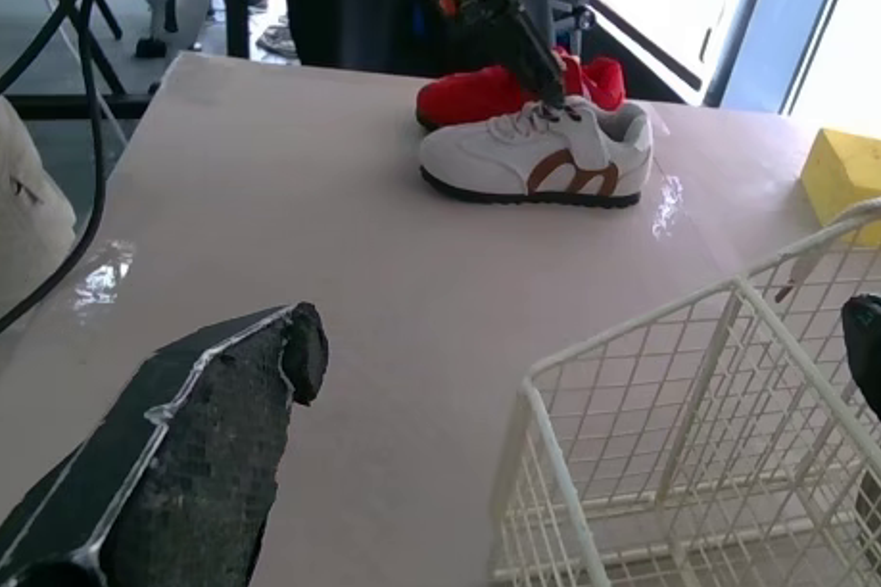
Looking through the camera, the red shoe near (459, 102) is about 56 centimeters away.
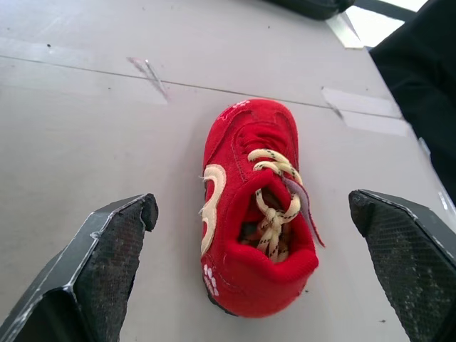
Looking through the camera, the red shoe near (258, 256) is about 13 centimeters away.
